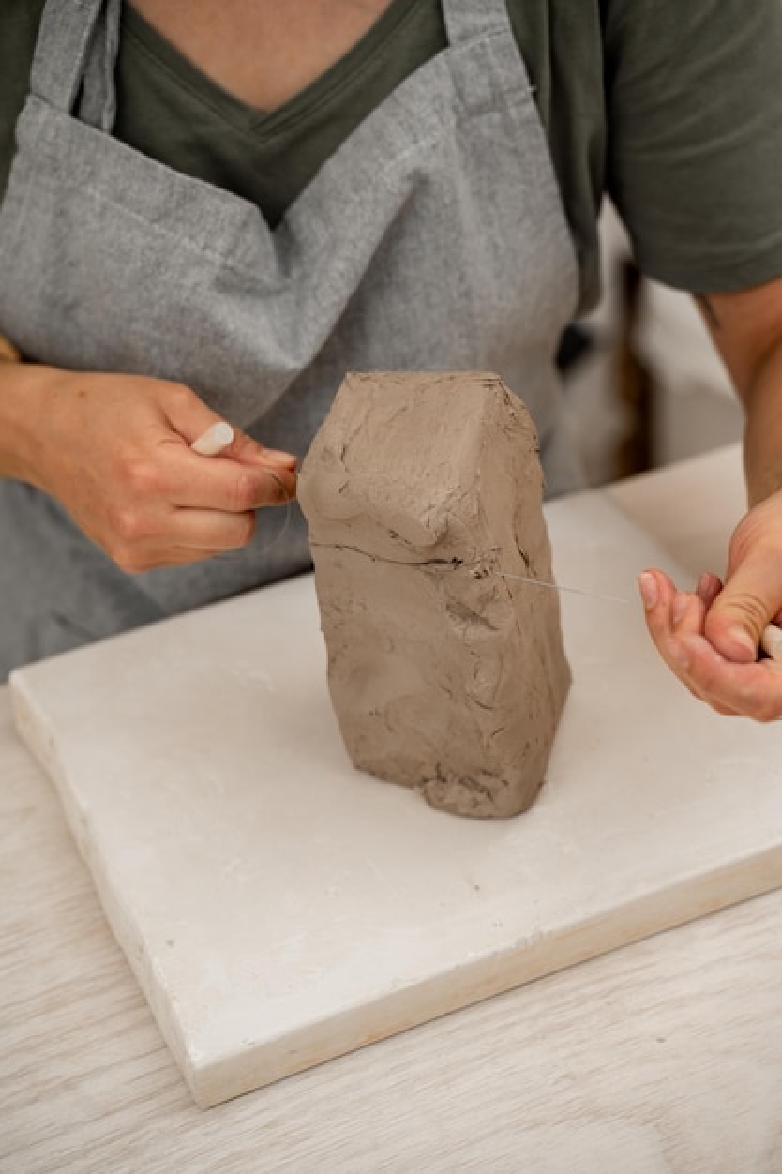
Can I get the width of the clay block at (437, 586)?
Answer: Approximately 115 millimeters
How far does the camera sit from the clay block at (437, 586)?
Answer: Approximately 974 millimeters
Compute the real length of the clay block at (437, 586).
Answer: Approximately 220 millimeters
